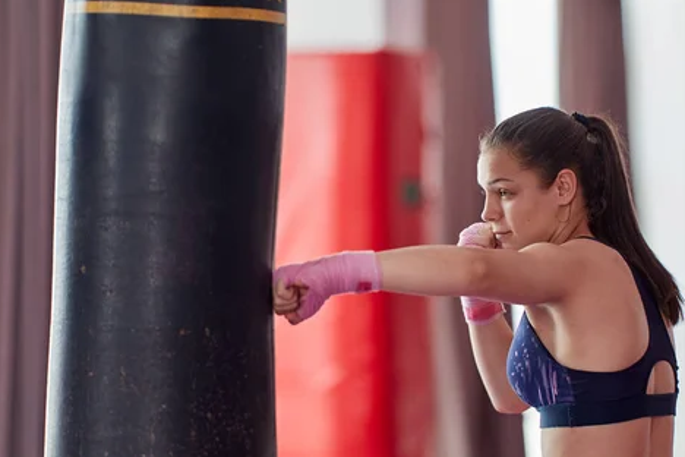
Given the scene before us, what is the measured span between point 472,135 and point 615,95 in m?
2.07

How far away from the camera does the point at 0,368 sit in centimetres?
552

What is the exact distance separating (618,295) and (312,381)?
12.5ft

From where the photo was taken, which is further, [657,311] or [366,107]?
[366,107]

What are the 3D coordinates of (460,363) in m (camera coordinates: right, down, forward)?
(0.43, 0.50, 7.91)

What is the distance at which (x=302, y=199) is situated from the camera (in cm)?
711

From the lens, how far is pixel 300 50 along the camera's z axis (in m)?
7.16

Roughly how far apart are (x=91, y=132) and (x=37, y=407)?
2701 mm

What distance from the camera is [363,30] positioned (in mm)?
7513

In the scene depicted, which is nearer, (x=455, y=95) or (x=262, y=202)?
(x=262, y=202)

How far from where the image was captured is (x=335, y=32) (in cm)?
744

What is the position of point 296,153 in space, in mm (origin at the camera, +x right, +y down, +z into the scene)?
(-152, -248, 7090)

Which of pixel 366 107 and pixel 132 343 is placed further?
pixel 366 107

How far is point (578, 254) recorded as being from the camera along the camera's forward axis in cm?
330

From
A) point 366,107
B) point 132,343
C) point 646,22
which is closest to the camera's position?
point 132,343

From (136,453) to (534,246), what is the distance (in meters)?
0.70

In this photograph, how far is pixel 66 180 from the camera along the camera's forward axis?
122 inches

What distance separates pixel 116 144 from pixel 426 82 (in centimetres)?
468

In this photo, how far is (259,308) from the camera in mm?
3122

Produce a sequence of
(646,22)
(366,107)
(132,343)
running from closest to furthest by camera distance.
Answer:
(132,343) → (366,107) → (646,22)

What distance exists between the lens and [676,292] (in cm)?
351

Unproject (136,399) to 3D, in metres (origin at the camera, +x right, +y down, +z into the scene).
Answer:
(-0.29, 0.24, 2.99)

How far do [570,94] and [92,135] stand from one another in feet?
21.3
